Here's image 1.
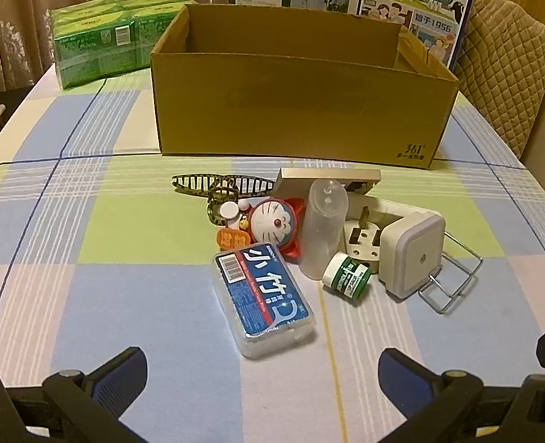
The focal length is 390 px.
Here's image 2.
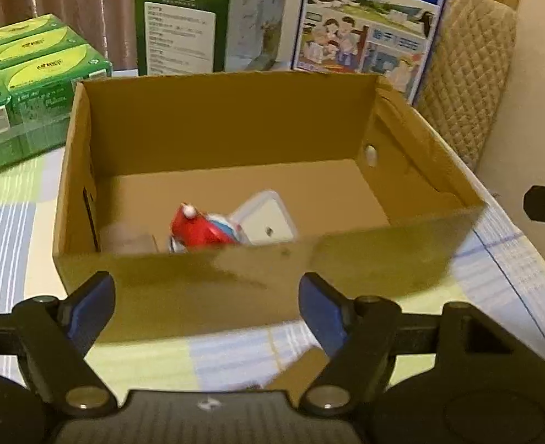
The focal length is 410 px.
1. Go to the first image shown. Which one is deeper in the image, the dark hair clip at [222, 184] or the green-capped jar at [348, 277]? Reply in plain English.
The farther one is the dark hair clip.
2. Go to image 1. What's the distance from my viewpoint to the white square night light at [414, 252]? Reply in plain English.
Around 301 millimetres.
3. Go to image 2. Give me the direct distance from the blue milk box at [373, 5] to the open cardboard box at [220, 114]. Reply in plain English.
~333 millimetres
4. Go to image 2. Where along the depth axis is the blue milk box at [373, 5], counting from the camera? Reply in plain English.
556 millimetres.
